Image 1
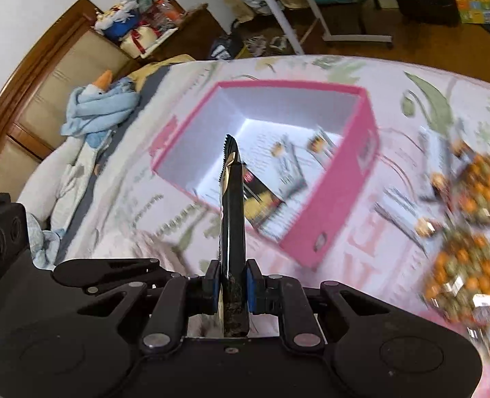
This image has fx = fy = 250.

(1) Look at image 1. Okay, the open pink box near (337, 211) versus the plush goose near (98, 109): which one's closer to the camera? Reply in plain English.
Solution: The open pink box is in front.
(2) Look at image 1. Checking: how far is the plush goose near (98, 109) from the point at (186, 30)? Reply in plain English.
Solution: Around 24.3 in.
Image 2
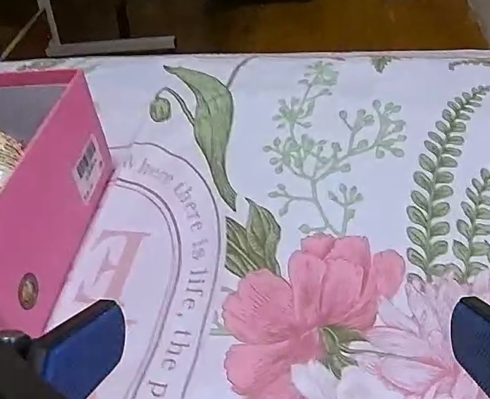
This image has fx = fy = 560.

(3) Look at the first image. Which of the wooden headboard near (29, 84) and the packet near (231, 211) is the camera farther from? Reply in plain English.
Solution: The more distant is the wooden headboard.
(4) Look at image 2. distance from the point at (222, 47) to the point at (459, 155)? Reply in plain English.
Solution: Approximately 45.7 in.
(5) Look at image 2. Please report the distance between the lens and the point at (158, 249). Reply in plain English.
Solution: That's 17.1 in.
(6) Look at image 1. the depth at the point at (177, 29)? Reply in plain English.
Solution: It's 40.6 in away.
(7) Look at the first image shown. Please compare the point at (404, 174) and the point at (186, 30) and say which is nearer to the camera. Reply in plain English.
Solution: The point at (404, 174) is the nearer one.
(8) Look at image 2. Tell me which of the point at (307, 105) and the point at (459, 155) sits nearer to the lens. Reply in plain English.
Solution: Should be the point at (459, 155).
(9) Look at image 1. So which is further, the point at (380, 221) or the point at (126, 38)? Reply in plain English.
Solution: It's the point at (126, 38).
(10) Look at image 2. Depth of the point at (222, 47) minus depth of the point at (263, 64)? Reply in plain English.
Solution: It's 36.1 in farther away.
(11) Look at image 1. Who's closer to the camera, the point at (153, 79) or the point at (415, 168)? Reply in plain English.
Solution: The point at (415, 168), I think.
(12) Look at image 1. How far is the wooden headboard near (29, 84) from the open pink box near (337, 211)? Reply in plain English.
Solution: Best guess: 58.3 in.
